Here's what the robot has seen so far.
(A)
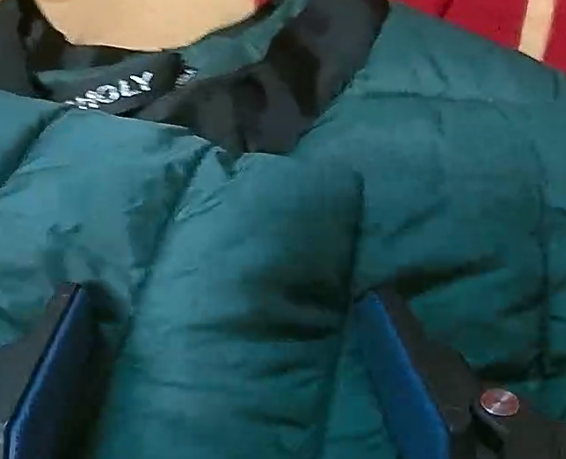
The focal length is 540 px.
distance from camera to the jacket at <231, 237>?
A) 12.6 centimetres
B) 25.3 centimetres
A
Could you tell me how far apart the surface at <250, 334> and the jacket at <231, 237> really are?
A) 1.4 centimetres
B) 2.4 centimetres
B
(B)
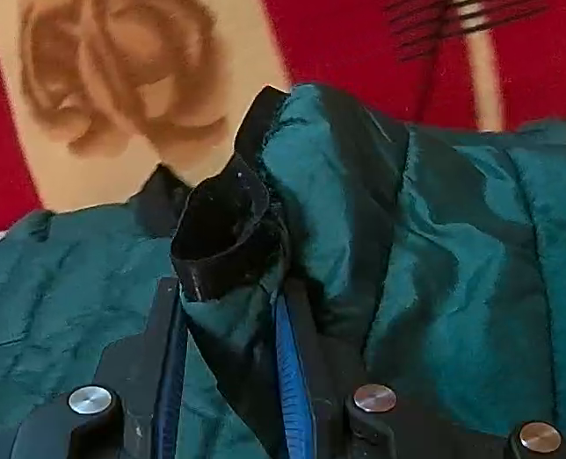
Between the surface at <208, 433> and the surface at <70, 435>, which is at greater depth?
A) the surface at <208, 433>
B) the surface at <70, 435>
A
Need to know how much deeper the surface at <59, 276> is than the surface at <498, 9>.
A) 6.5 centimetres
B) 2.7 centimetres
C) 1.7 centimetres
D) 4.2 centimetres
D
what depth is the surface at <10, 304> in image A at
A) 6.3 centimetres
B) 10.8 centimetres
B
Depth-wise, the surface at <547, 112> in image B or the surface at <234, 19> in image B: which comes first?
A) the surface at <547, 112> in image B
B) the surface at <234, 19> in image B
A
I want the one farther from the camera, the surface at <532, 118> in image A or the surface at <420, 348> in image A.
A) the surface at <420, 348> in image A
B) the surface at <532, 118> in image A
B
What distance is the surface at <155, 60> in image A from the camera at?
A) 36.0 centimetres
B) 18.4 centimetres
B
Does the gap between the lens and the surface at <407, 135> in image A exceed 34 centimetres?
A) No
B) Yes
A
